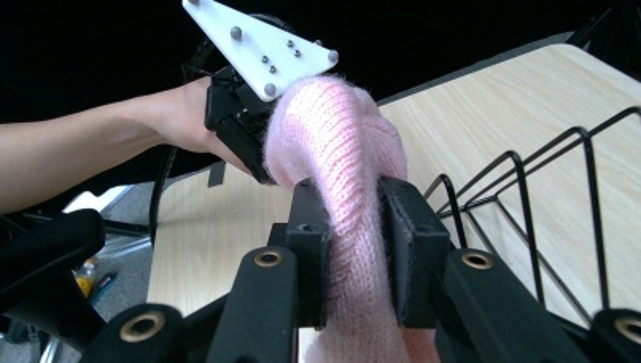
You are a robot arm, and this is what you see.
What's the 3D distance pixel column 471, row 276 to pixel column 7, row 32? Roughly is fine.
Answer: 45 in
In this picture, how far from the camera is pixel column 15, row 75? Roughly is fine.
Answer: 35 in
depth from camera for pixel column 7, row 32
Roughly is fine.
Answer: 32 in
